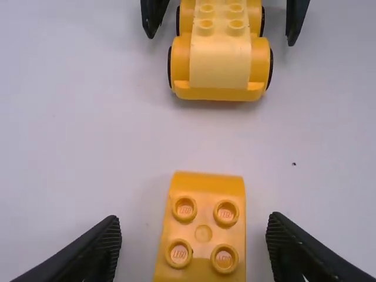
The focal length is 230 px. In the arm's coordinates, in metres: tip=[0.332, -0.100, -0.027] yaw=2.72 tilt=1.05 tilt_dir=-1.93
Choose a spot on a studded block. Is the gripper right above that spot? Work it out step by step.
Studded block: pixel (204, 236)
Going straight down, the gripper lands at: (194, 226)
Error right in the picture ≈ 0.004 m
Error up in the picture ≈ -0.006 m
Picture right, in the arm's axes = (cos(yaw), sin(yaw)) = (cos(2.72), sin(2.72)) = (-0.912, 0.409)
Picture up, in the arm's axes = (-sin(yaw), cos(yaw)) = (-0.409, -0.912)
Move = error right · picture right + error up · picture up = 0.004 · (-0.912, 0.409) + (-0.006) · (-0.409, -0.912) = (-0.001, 0.007) m
Goal = tip + move = (0.332, -0.100) + (-0.001, 0.007) = (0.331, -0.093) m
Length of the move = √((-0.001)² + 0.007²) = 0.007 m
Lined up (within 0.02 m)? 0.007 < 0.02, so yes
